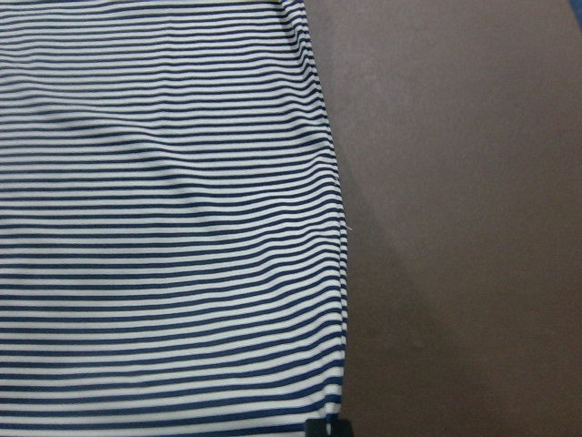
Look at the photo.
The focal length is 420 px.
In this picture, how far from the camera is the surface at (x=13, y=184)?
a. 407 mm
b. 260 mm
-> b.
Tell which is farther away: the surface at (x=420, y=163) or the surface at (x=164, y=332).
a. the surface at (x=420, y=163)
b. the surface at (x=164, y=332)
-> a.
distance camera the surface at (x=467, y=194)
a. 1295 mm
b. 756 mm
c. 257 mm
d. 441 mm
-> c.
How far does the surface at (x=420, y=163) sit from the surface at (x=353, y=338)?
a. 75 mm
b. 48 mm
c. 116 mm
-> c.
How far is the surface at (x=354, y=203) from me, looking through this camera?
a. 259 mm
b. 174 mm
-> a.
Distance from the surface at (x=467, y=194) to the surface at (x=354, y=203)?
a. 119 mm
b. 70 mm
c. 348 mm
d. 203 mm
-> b.
need distance the surface at (x=13, y=184) to the surface at (x=383, y=205)
a. 403 mm
b. 708 mm
c. 229 mm
d. 130 mm
-> c.
